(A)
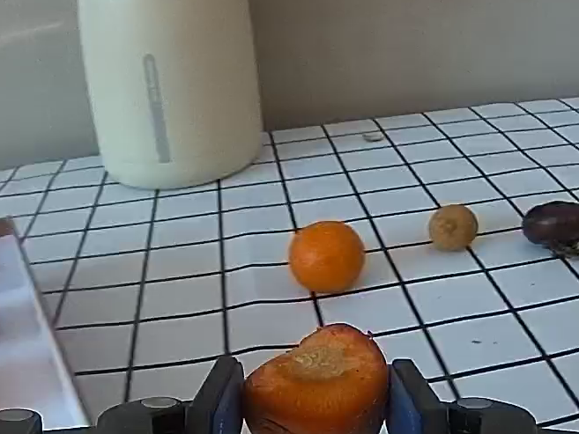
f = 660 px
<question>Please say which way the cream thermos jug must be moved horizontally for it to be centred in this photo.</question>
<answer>Right</answer>
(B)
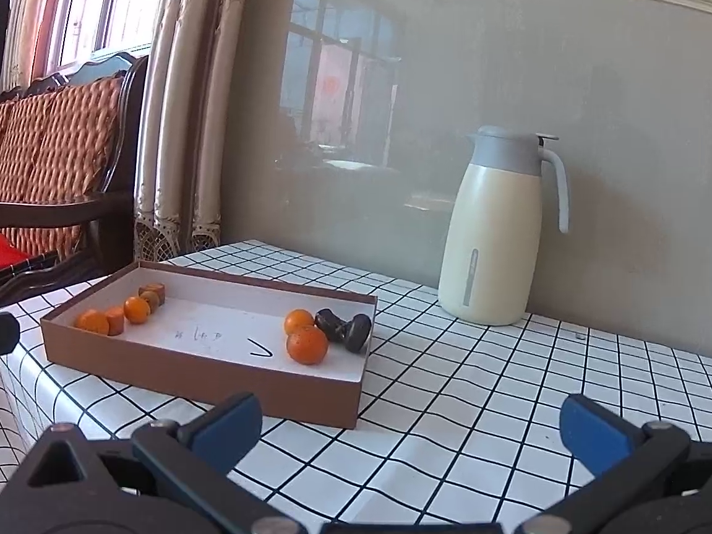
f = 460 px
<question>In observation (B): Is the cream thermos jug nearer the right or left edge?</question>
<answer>Right</answer>
